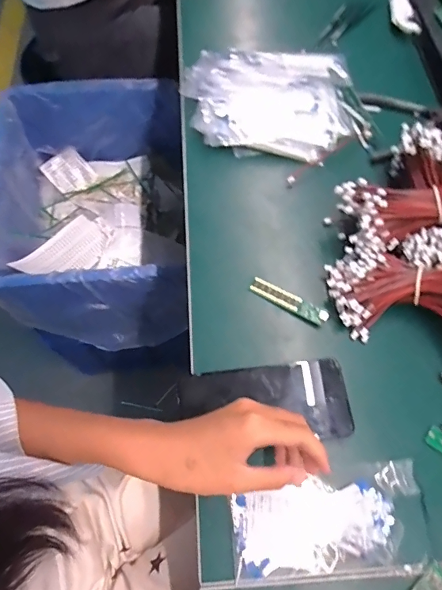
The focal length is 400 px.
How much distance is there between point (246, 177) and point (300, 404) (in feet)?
0.908

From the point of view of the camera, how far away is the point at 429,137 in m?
0.424

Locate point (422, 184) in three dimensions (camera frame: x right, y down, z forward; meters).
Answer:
(0.210, -0.115, 0.418)

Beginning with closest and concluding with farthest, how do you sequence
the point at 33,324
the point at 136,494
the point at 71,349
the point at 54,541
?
the point at 54,541 < the point at 136,494 < the point at 33,324 < the point at 71,349

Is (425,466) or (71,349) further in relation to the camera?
(71,349)

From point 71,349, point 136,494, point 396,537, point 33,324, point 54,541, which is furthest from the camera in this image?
point 71,349

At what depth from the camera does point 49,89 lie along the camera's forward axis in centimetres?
71.1

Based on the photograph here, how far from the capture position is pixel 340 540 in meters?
0.327

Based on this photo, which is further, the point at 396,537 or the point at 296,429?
the point at 396,537

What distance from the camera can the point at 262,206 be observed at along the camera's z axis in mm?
494

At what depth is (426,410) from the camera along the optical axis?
0.376 m

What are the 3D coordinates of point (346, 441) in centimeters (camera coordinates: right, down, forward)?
(11.3, 13.2, 36.1)

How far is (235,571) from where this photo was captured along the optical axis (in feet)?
1.048

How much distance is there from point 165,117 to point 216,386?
61.1 centimetres

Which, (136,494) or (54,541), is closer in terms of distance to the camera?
(54,541)

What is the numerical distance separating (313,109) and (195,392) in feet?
1.194

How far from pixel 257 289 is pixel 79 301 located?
32.9 centimetres

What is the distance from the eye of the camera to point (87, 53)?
2.601ft

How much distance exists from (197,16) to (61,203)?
425 mm

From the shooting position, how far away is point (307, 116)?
1.586 feet

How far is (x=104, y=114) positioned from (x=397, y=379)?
2.225ft

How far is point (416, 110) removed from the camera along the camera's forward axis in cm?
52.5

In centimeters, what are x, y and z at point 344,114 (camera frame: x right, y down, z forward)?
(15.8, -23.0, 51.2)
